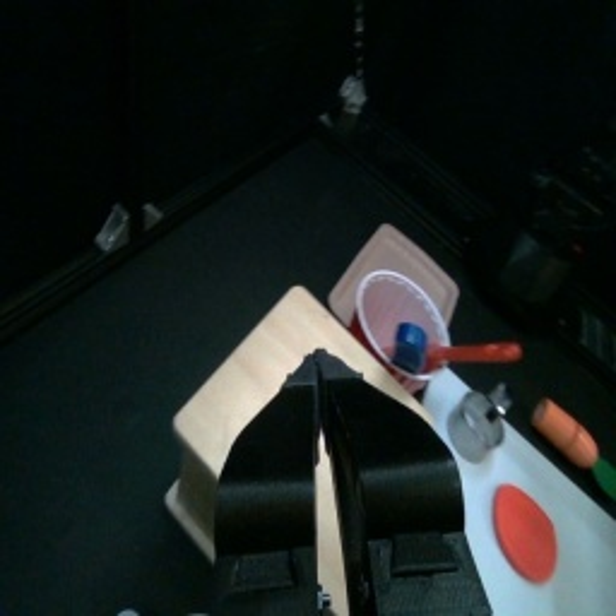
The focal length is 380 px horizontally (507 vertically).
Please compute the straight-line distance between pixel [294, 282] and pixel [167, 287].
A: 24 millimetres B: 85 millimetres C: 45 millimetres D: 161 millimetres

D

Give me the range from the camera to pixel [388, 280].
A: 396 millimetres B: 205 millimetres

A

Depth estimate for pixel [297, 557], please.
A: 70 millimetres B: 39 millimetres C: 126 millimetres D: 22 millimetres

A

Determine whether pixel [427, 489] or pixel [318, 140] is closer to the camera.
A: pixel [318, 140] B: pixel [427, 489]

B

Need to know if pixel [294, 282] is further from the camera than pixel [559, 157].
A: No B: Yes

A

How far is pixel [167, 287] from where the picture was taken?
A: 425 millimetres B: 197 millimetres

A

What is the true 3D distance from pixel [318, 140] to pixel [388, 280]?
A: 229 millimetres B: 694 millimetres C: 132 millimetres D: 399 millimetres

D

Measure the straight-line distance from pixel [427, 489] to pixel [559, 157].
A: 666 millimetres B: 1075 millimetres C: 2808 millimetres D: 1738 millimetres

A

